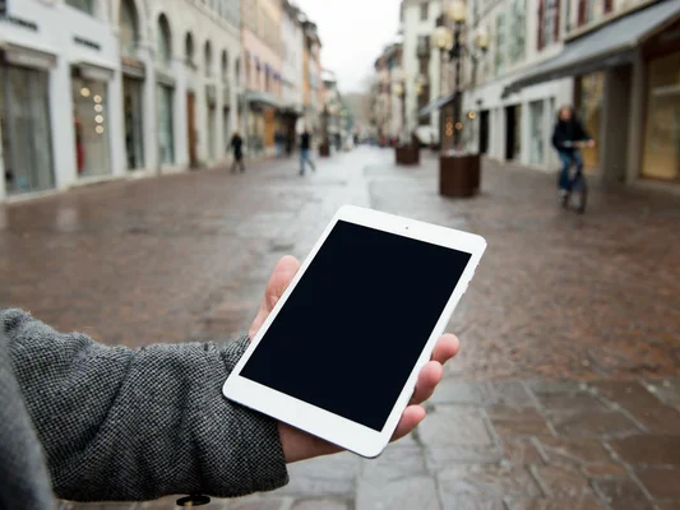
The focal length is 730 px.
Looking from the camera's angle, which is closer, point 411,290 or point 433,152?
point 411,290

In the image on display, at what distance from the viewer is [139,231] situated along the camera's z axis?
34.9 ft

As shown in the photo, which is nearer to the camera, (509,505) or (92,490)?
(92,490)

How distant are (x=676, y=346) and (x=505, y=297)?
1606mm

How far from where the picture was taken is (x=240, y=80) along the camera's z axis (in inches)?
1680

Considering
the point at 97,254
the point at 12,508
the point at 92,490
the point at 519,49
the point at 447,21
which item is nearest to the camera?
the point at 12,508

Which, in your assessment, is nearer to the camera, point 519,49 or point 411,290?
point 411,290

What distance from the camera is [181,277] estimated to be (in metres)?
7.20

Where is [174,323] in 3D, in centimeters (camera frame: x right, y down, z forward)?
(-125, 51, 547)

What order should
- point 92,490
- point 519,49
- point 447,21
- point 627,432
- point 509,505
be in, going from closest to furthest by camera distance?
point 92,490 < point 509,505 < point 627,432 < point 519,49 < point 447,21

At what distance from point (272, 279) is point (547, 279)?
572 centimetres

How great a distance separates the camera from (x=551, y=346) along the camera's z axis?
189 inches

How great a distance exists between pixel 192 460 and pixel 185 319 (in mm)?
4560

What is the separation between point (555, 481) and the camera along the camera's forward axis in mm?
2974

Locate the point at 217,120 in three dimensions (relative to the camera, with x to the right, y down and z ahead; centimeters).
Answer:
(-614, -675, 3649)

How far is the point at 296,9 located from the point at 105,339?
6823 cm

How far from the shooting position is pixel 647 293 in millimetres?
6178

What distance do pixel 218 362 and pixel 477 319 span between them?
14.6 ft

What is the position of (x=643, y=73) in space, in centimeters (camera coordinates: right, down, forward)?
(729, -437, 1767)

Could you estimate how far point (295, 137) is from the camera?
6631 cm

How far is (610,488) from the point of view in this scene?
9.55 feet

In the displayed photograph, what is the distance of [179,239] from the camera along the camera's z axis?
977 cm

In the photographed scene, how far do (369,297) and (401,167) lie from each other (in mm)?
29136
